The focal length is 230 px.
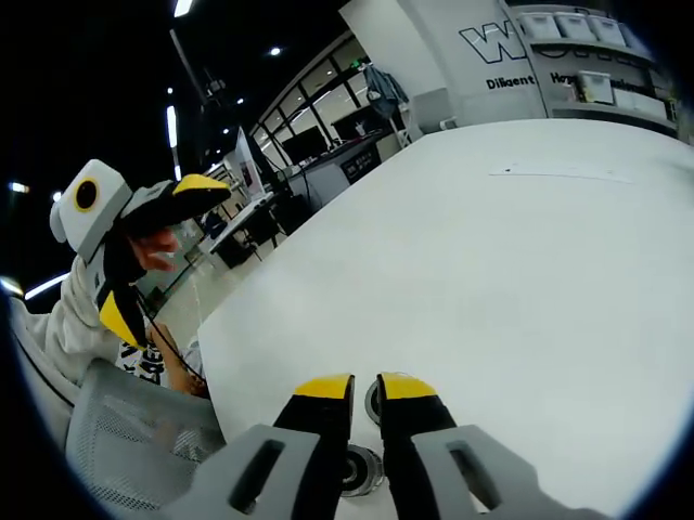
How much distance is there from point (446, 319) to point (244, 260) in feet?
12.379

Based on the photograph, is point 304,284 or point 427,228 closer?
point 427,228

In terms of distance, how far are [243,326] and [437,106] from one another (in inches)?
95.35

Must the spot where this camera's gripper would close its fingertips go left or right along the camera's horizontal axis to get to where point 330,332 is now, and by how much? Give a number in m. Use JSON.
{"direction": "left", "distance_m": 0.035}

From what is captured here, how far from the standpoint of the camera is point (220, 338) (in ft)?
1.144

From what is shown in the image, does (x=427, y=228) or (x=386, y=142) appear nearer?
(x=427, y=228)

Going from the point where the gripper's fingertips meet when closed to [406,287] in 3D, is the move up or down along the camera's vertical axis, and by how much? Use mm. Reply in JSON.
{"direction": "up", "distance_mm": 38}

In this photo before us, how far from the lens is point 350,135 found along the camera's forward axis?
2.795 m

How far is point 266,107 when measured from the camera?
147.10 inches

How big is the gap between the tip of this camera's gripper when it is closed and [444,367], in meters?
0.069

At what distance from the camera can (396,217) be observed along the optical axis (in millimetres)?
387

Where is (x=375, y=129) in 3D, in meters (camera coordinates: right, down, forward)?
(0.189, -1.528, 2.239)

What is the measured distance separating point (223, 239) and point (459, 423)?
680mm

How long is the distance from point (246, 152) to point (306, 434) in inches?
29.98

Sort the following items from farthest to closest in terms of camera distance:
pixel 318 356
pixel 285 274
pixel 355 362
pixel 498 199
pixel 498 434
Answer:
pixel 285 274
pixel 498 199
pixel 318 356
pixel 355 362
pixel 498 434

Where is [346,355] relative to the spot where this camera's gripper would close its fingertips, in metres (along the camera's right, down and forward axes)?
(-0.016, 0.024, 0.083)

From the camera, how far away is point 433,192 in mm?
399

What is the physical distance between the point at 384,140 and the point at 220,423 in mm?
2506

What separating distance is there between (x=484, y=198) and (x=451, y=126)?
1798 mm

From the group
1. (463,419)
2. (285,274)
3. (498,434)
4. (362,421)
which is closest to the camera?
(498,434)

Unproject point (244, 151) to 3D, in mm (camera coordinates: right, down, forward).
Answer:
(-376, -378, 619)

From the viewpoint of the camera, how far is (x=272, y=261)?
50.5 cm

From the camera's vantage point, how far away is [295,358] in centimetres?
23.6

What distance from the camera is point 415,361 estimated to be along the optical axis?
0.171m

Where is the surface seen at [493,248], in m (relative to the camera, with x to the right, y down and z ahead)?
(0.149, -0.019, 0.221)

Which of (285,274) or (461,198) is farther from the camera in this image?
(285,274)

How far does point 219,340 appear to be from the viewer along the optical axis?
0.345m
